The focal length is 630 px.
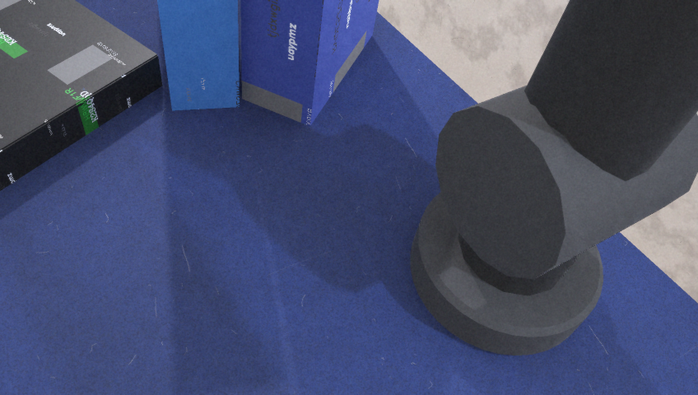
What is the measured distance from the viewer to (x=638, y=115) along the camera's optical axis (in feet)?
0.862

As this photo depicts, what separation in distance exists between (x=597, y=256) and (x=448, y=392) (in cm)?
13.5

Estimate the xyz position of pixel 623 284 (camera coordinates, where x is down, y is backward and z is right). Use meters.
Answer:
(0.062, -0.445, 0.195)

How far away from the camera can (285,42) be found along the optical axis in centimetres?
44.7

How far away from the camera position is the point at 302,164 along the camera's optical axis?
1.562ft

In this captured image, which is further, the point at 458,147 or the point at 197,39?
the point at 197,39

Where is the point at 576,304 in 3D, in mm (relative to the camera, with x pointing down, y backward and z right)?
(67, -388, 141)

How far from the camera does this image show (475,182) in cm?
33.2

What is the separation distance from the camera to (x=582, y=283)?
398 millimetres

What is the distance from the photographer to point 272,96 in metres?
0.493

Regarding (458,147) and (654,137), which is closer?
(654,137)

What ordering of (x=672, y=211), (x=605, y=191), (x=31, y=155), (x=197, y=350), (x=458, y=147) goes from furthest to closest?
(x=672, y=211) > (x=31, y=155) > (x=197, y=350) > (x=458, y=147) > (x=605, y=191)

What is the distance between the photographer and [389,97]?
1.751 ft

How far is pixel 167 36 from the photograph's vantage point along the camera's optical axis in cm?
43.6

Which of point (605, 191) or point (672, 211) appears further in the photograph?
point (672, 211)

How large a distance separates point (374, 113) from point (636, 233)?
0.439 metres

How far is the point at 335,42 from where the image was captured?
1.553 feet

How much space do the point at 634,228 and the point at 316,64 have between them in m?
0.517

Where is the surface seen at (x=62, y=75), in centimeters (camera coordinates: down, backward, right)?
(-8.9, -45.7, -20.9)

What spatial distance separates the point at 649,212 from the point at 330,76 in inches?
10.41

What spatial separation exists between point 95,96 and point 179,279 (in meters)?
0.154

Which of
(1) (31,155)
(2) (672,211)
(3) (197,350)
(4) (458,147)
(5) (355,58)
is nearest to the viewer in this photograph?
(4) (458,147)

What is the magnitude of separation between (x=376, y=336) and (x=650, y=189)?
0.182m
